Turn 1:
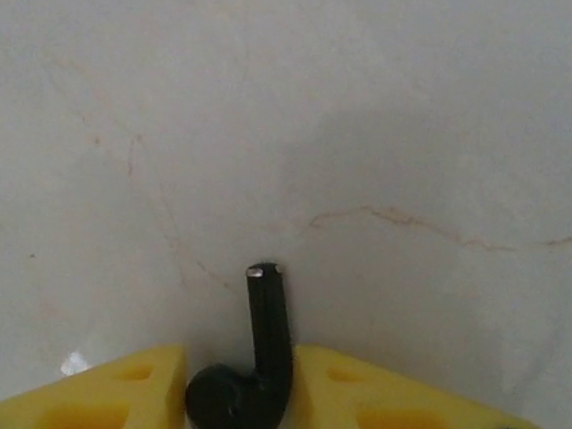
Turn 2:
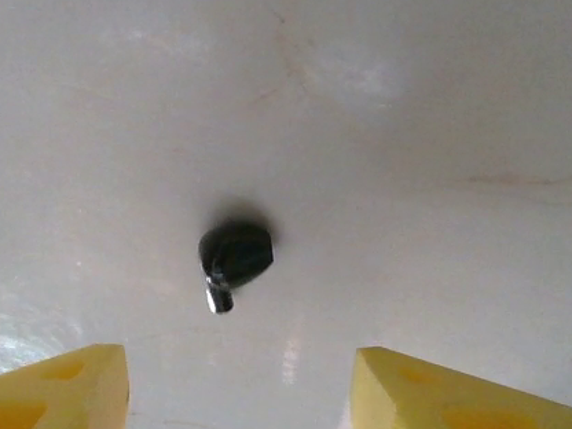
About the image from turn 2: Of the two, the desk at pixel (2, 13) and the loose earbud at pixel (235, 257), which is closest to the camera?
desk
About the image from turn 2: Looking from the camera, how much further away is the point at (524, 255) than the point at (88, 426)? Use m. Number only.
0.042
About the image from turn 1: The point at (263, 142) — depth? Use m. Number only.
0.094
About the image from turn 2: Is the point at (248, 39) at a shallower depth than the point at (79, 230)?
Yes.
